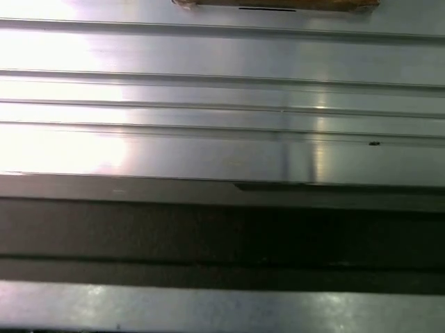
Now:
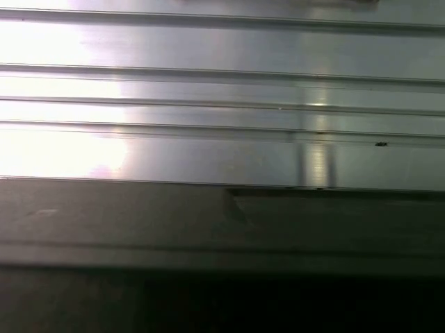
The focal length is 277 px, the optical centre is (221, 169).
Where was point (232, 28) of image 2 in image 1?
[238, 38]
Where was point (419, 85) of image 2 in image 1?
[409, 90]
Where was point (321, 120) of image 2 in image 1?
[319, 121]
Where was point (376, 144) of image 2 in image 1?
[369, 143]
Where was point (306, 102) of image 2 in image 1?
[306, 105]
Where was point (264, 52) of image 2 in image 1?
[267, 59]
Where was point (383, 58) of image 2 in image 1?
[376, 65]
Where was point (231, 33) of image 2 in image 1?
[237, 42]
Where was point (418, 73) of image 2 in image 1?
[408, 79]
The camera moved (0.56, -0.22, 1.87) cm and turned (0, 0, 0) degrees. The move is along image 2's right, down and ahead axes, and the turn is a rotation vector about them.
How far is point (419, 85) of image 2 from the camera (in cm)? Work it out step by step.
Same point in image 1: (409, 90)
Lens distortion: small
With the camera's turn undone = (409, 90) rotated by (0, 0, 0) degrees = (409, 90)
Shift in x = 409 - 419 = -10 px
Pixels from centre = 409 - 221 = 188 px
Depth = (focal length * move right - pixels from centre * move ahead) / shift = (277 * 0.56 - 188 * 1.87) / (-10) = (155.12 - 351.56) / (-10) = -196.44 / (-10) = 19.6 cm
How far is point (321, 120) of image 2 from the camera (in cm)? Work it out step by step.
Same point in image 1: (319, 121)
Lens distortion: small
With the camera's turn undone = (319, 121) rotated by (0, 0, 0) degrees = (319, 121)
Shift in x = 319 - 321 = -2 px, too small to triangulate
Depth by eye ~ 20.5 cm
